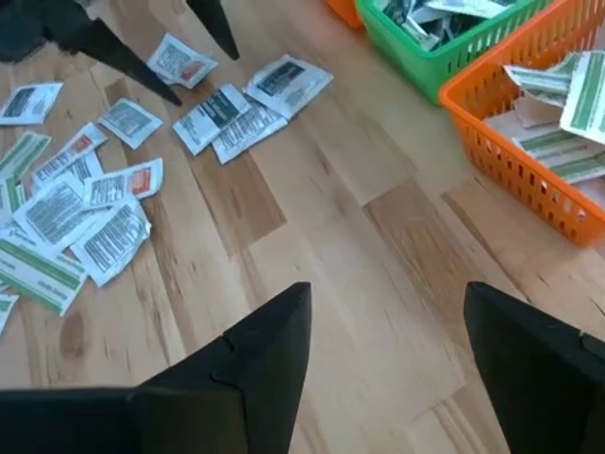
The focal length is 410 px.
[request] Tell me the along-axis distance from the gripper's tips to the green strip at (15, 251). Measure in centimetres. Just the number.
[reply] 17
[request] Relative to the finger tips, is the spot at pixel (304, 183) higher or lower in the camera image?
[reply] higher
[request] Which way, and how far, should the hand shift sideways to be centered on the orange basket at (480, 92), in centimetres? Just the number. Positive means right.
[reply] +6
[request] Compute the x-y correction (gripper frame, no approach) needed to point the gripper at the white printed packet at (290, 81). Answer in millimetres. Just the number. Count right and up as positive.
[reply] [-61, +50]
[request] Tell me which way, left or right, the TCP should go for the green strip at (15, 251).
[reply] left
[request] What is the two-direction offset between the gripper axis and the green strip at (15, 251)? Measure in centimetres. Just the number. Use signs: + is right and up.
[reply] [-26, -6]
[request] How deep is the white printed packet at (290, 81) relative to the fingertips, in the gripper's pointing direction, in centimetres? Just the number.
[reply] 24
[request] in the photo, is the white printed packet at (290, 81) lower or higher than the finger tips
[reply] higher
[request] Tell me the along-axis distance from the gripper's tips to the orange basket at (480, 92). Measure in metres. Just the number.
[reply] 0.14
